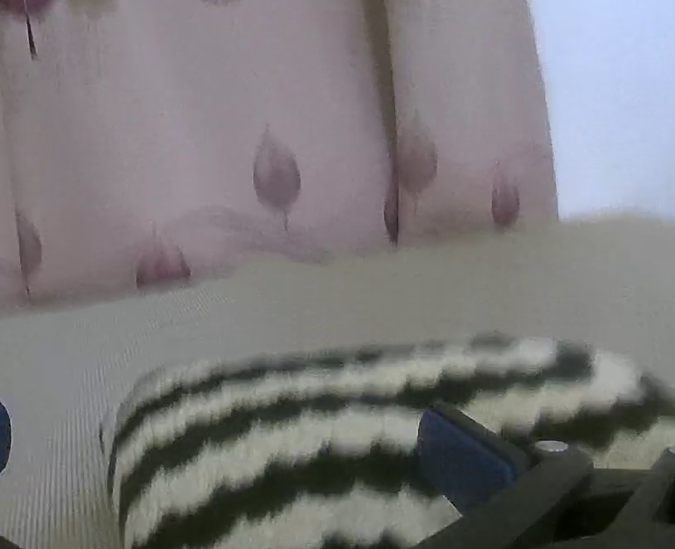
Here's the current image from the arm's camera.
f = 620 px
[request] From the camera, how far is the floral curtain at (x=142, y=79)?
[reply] 0.567 metres
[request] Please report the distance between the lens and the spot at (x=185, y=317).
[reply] 0.547 metres
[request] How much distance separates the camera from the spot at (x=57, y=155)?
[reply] 0.536 metres
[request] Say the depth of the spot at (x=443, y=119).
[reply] 0.687 metres
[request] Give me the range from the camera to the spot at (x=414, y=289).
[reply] 0.578 metres
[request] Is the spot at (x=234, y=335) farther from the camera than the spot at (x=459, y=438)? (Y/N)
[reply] Y
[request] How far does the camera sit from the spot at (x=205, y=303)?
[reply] 0.580 metres
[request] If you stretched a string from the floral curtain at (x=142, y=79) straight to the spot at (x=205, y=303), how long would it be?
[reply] 0.232 metres
